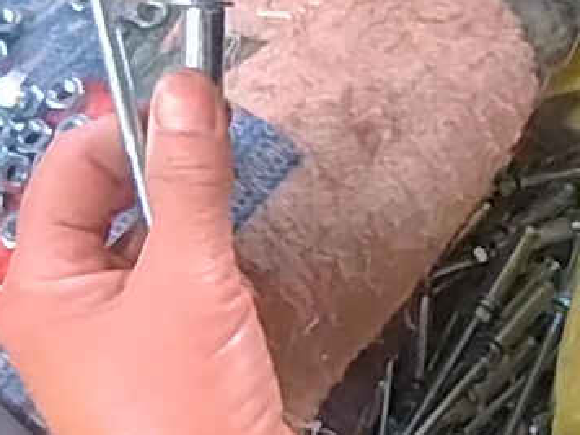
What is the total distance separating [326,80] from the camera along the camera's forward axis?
1.074 feet

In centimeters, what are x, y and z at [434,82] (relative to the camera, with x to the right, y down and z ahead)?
(5.2, -4.9, 33.6)

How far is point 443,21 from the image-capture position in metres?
0.342

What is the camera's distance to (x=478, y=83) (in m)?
0.342

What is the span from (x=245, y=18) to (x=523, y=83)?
0.355 feet

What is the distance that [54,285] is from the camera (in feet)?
0.723

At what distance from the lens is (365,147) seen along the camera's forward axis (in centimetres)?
32.5

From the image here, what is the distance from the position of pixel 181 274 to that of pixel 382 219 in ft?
0.416

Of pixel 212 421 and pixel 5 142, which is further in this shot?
pixel 5 142

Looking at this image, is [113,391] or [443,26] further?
[443,26]

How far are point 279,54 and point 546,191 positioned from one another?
224 mm

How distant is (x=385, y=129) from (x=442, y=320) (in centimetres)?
15.7

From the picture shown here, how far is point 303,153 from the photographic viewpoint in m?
0.317

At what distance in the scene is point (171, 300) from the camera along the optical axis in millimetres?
210

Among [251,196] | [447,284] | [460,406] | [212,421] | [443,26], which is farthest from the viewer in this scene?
[447,284]

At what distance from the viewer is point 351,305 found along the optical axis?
1.078ft

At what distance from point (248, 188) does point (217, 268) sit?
3.82 inches

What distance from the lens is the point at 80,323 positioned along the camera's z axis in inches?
8.45

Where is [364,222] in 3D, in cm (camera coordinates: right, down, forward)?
(2.6, 0.2, 32.2)

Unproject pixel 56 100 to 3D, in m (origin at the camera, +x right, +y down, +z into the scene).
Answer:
(-0.084, -0.042, 0.329)

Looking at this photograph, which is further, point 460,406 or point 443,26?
point 460,406

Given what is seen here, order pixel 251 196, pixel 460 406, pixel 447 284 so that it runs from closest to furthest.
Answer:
pixel 251 196, pixel 460 406, pixel 447 284
